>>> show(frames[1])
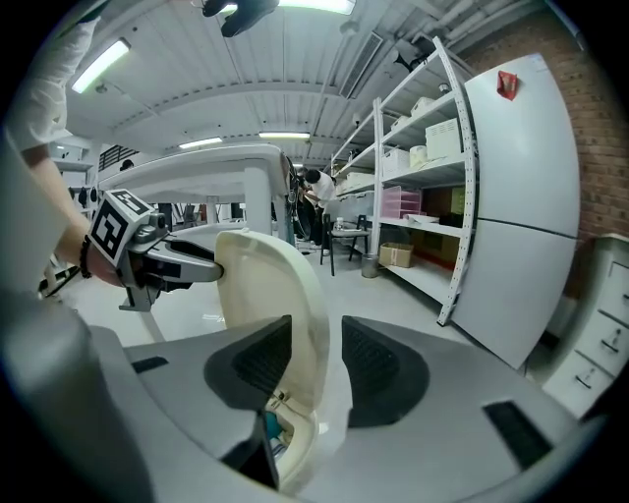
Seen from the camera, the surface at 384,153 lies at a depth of 1.43 metres.
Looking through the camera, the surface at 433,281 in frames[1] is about 0.94 metres away.
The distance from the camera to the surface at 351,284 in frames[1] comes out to 1.34 metres.
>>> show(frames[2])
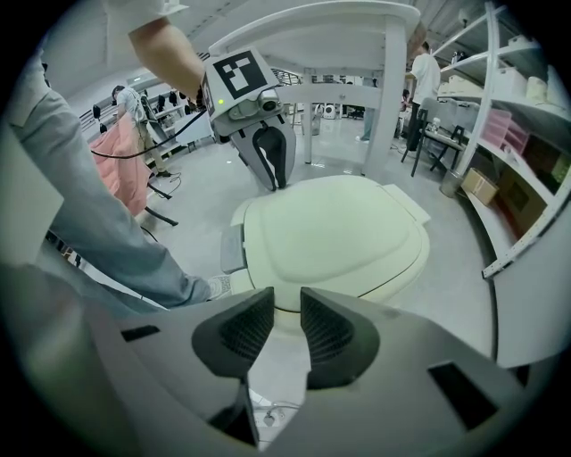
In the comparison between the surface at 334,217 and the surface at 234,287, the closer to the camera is the surface at 234,287.
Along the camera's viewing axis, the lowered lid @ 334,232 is 0.14 metres out.
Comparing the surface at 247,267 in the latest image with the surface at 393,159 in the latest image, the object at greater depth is the surface at 393,159 in the latest image.
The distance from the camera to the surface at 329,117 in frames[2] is 3.18 metres.
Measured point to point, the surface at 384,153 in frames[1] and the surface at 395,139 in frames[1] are 0.23 metres apart.
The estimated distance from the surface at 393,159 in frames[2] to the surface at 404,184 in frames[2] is 0.59 metres.
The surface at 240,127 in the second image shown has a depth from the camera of 0.16 metres.
